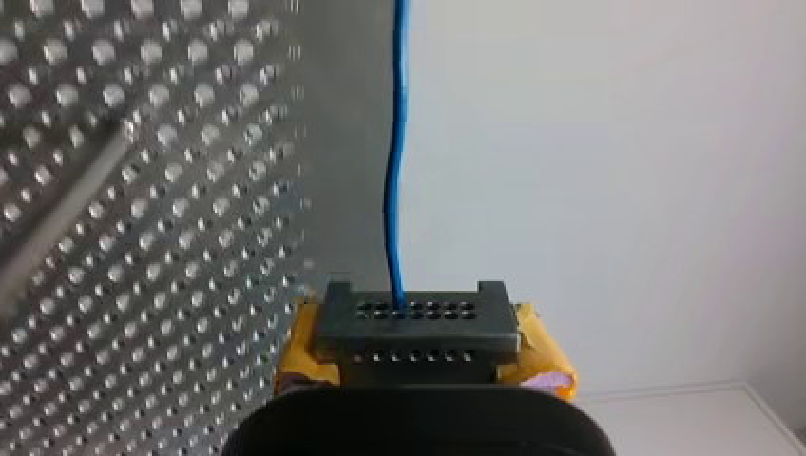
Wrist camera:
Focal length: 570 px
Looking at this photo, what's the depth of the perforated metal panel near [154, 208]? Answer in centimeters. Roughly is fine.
29 cm.
